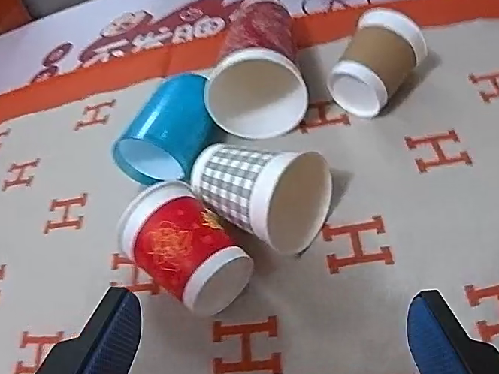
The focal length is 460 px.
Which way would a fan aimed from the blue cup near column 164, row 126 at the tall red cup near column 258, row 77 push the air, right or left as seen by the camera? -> Right
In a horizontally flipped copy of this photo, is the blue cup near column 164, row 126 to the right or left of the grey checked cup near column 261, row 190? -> Right
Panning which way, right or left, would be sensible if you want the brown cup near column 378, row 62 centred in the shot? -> Right
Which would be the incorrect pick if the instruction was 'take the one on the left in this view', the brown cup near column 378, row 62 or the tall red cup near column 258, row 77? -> The brown cup
